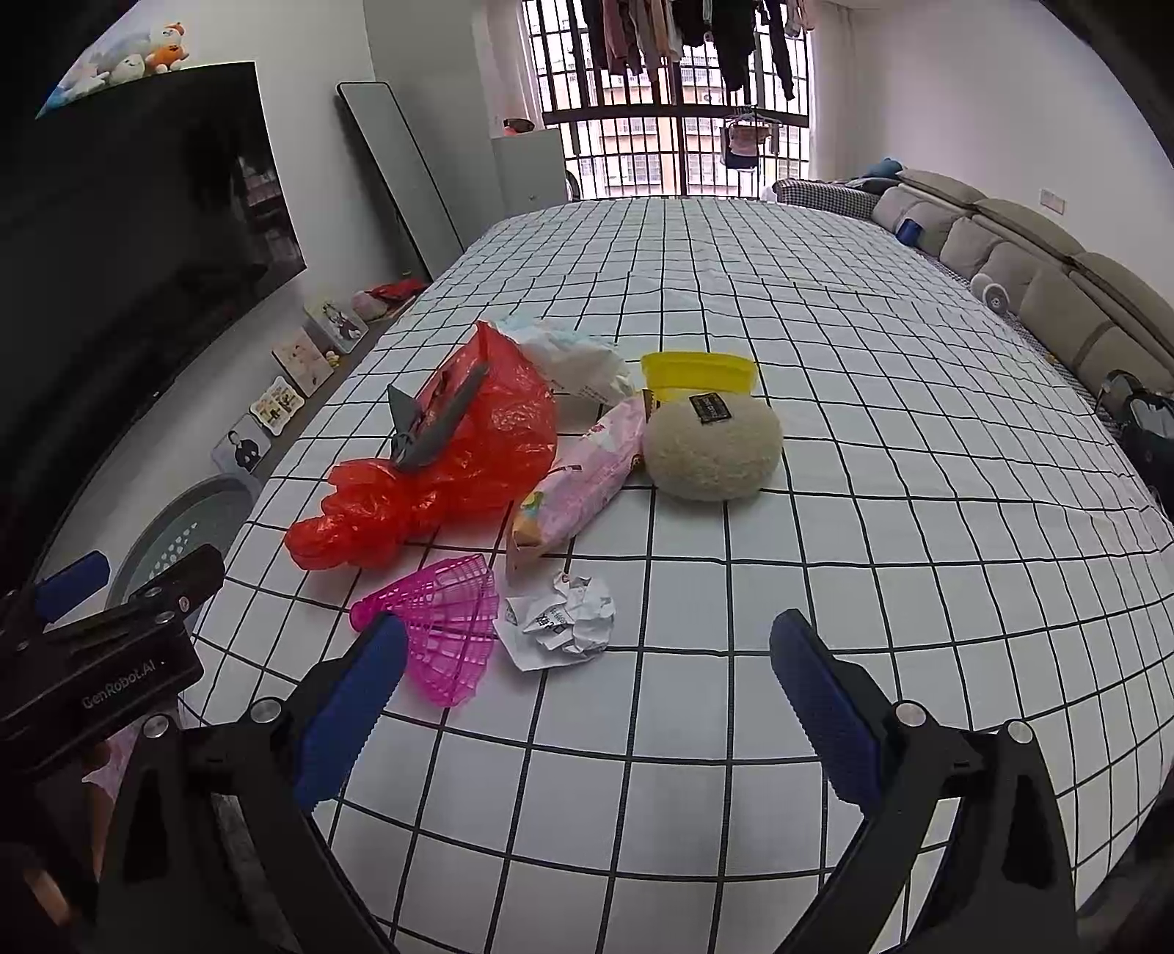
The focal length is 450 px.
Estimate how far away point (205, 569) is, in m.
0.121
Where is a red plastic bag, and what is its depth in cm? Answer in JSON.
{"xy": [454, 462], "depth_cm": 21.6}
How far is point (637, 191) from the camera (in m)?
3.223
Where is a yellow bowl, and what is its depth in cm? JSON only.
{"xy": [696, 370], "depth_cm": 23.6}
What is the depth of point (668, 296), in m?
0.421
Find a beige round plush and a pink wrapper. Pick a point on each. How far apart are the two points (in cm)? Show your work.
Beige round plush: at (711, 448), depth ~ 20.9 cm
Pink wrapper: at (587, 478), depth ~ 22.0 cm
Offset in the image plane ~ 6.1 cm
Depth offset = 22.0 - 20.9 = 1.1 cm
Straight-line distance = sqrt(offset in the image plane**2 + depth offset**2) = sqrt(6.1**2 + 1.1**2) = 6.2 cm
